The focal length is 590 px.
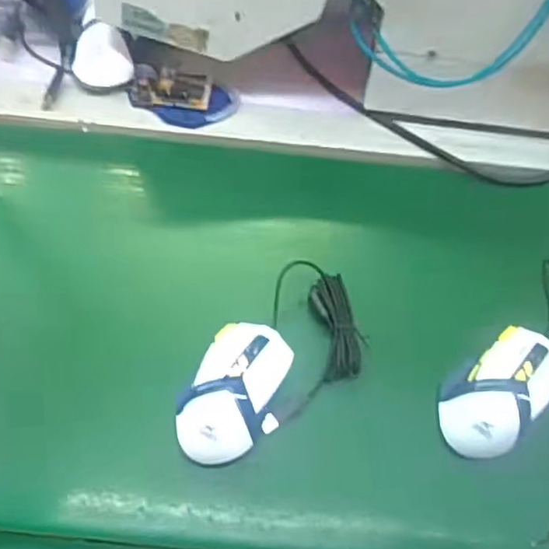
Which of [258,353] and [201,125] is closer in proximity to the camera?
[258,353]

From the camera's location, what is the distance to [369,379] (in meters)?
0.50

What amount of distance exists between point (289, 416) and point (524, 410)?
187 mm

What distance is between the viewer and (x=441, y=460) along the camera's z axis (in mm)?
477

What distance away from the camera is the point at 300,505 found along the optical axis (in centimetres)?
45.1

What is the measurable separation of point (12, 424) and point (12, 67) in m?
0.41

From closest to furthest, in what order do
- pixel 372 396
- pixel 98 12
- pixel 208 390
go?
1. pixel 208 390
2. pixel 372 396
3. pixel 98 12

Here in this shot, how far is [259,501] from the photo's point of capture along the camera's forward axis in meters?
0.45

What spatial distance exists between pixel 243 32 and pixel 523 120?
0.981ft

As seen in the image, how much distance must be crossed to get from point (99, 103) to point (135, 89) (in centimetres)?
4.1

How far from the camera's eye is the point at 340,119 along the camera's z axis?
0.70m

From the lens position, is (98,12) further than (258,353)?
Yes

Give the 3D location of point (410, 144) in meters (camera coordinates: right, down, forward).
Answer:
(0.146, -0.130, 0.687)

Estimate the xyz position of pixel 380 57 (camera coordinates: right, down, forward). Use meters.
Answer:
(0.101, -0.197, 0.629)

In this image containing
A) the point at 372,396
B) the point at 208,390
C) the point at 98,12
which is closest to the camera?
the point at 208,390

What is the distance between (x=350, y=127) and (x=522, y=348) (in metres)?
0.32

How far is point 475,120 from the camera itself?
656mm

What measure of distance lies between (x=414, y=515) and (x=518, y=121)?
0.43 meters

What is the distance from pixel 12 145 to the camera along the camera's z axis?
2.183ft

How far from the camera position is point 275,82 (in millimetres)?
717

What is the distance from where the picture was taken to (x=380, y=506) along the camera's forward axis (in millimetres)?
446

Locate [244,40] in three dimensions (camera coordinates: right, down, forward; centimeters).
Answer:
(-2.9, -21.4, 63.3)

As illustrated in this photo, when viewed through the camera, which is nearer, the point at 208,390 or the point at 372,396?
the point at 208,390
